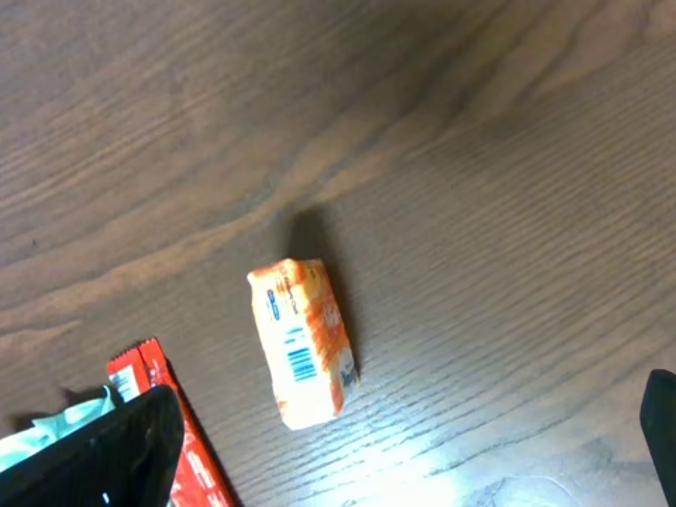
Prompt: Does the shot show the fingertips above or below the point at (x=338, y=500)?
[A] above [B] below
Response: [A] above

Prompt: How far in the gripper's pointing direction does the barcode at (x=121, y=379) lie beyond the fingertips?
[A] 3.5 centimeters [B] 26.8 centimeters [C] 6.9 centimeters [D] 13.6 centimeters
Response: [D] 13.6 centimeters

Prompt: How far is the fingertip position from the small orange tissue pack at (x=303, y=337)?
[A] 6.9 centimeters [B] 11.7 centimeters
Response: [B] 11.7 centimeters

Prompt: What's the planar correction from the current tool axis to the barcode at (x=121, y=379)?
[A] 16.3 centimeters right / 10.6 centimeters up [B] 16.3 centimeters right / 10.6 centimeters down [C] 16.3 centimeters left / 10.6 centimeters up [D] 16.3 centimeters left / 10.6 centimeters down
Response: [D] 16.3 centimeters left / 10.6 centimeters down

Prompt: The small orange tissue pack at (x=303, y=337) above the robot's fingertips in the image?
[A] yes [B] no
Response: [A] yes

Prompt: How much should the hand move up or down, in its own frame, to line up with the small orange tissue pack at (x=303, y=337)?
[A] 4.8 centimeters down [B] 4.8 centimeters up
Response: [A] 4.8 centimeters down

